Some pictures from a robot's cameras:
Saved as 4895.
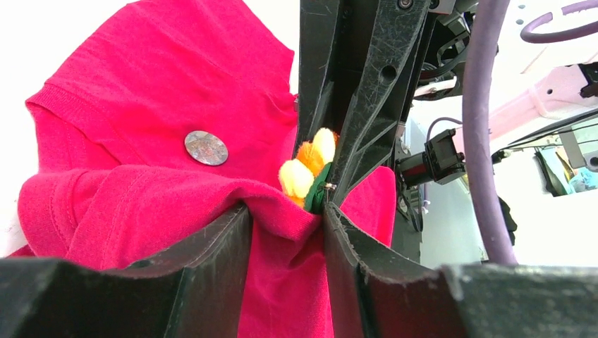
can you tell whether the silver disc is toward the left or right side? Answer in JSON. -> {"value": "left"}
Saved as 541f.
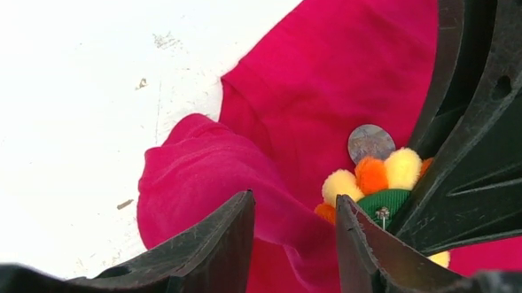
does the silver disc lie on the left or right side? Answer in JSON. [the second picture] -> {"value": "right"}
